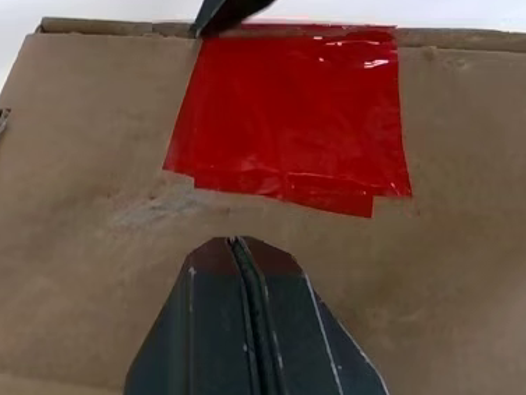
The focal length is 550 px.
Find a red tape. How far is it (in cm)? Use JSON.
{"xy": [290, 117], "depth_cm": 12.4}
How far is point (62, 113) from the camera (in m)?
0.129
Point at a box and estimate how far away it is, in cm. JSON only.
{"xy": [490, 289], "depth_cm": 9.6}
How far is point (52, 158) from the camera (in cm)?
12.2
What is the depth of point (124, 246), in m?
0.108
